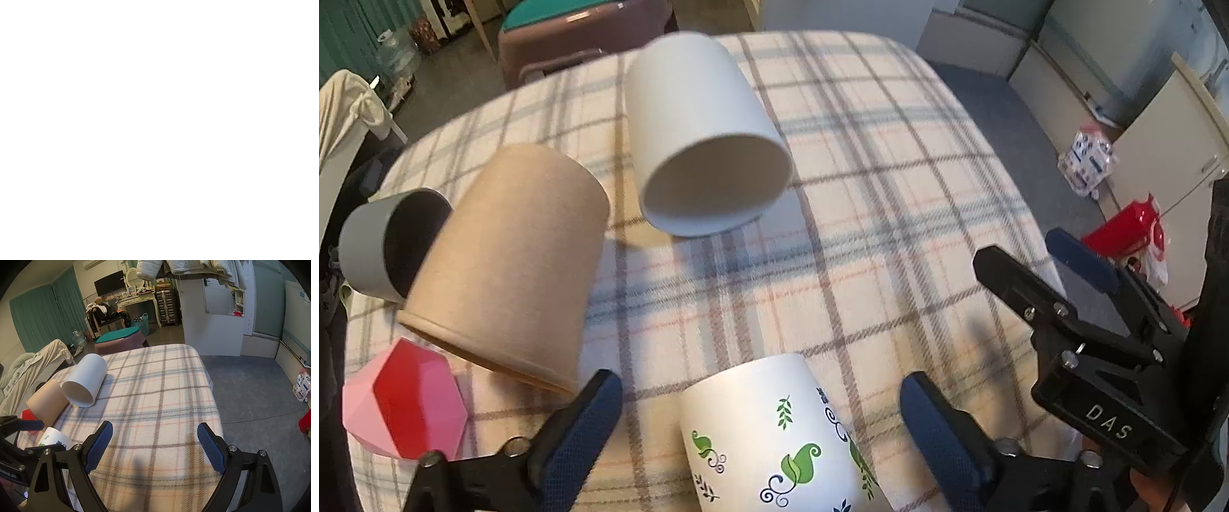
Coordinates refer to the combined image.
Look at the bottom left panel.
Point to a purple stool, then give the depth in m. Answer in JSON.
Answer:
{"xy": [120, 339], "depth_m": 0.603}

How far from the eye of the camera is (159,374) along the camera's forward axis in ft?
0.759

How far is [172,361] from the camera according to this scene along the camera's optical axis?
25.4 cm

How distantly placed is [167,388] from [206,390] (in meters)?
0.066

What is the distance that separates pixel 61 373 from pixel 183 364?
466mm

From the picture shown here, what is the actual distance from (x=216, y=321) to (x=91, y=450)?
1.170 meters

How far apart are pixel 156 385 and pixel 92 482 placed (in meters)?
0.189

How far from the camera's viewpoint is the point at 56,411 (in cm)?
18.7

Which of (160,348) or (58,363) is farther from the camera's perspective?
(58,363)

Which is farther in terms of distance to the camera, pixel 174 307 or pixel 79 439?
pixel 174 307

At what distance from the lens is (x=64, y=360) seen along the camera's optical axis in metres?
1.352

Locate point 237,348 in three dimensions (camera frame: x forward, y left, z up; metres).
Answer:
(0.979, -0.858, 0.433)

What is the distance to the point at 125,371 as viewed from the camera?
0.264 m

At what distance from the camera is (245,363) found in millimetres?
945

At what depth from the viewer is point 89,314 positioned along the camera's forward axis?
1344mm

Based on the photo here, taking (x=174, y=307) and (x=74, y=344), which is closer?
(x=174, y=307)

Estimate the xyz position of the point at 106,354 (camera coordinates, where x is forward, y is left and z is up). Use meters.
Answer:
(0.658, 0.299, 0.219)

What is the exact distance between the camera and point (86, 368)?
0.638 ft
